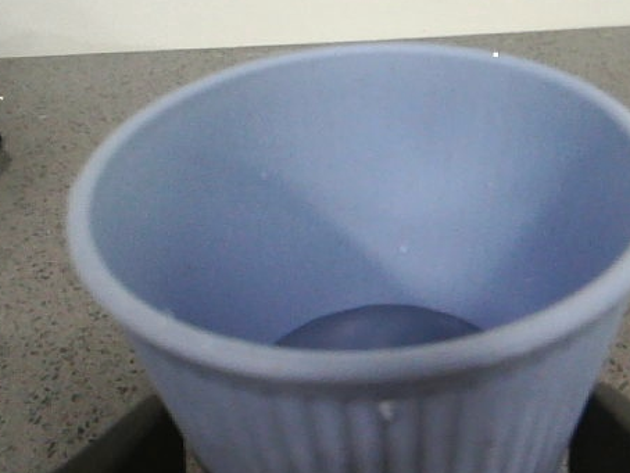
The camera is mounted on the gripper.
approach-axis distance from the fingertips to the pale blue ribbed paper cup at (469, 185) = 1.4 cm.
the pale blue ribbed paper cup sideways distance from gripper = 1.4 cm to the right.
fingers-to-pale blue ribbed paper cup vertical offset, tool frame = 4.1 cm up.
